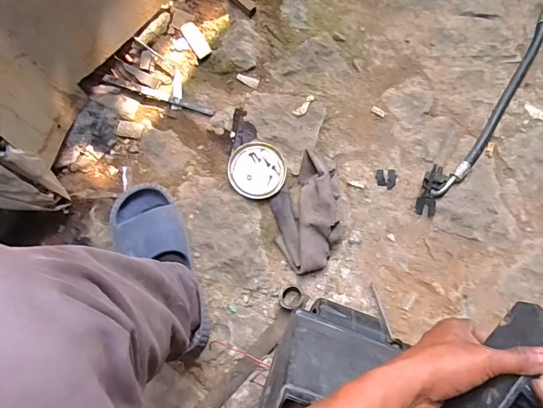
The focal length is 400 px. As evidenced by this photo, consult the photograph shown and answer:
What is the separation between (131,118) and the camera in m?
0.75

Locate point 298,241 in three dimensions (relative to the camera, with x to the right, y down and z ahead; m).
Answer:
(0.047, 0.066, 0.696)

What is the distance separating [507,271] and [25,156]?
831mm

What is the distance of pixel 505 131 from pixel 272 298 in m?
0.55

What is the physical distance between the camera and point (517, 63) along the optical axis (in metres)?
0.79

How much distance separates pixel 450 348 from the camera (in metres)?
0.36

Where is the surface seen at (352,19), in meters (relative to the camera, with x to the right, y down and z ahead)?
(0.163, -0.370, 0.798)

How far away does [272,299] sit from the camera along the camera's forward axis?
2.287ft

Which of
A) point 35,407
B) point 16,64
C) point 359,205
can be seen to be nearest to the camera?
point 35,407

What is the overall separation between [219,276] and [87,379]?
489 millimetres

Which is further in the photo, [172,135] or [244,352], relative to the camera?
[172,135]

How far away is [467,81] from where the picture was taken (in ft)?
2.56

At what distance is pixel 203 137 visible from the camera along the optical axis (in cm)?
75.5

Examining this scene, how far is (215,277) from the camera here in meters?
0.69

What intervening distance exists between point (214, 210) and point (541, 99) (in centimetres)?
67.5

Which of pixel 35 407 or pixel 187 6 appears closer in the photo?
pixel 35 407

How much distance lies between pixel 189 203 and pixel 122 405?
0.50 m

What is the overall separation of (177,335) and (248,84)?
1.669ft

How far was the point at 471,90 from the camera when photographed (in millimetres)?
777

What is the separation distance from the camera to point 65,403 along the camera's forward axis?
0.19m

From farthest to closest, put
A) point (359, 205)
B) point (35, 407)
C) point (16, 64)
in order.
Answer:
point (359, 205)
point (16, 64)
point (35, 407)

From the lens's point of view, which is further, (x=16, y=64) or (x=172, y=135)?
(x=172, y=135)

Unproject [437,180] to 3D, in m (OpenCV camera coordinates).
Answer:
(0.303, -0.042, 0.722)
